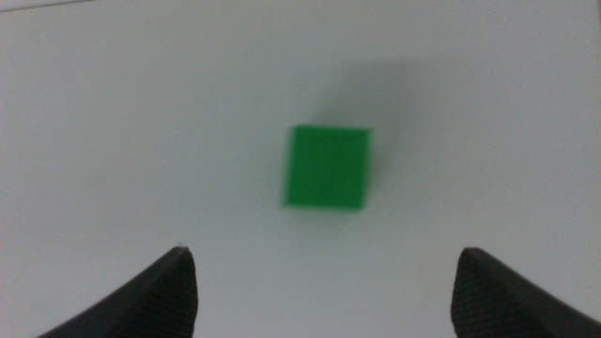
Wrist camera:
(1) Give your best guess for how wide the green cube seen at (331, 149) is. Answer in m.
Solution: about 0.047 m
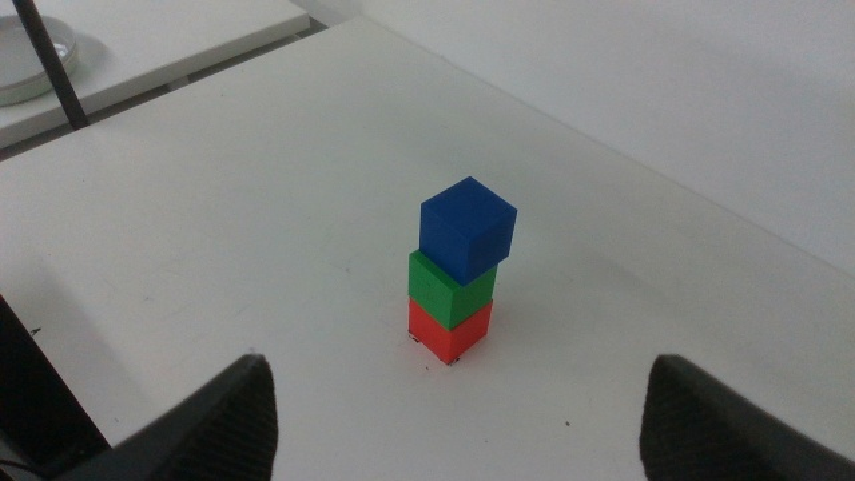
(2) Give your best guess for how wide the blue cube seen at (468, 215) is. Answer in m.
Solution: about 0.069 m
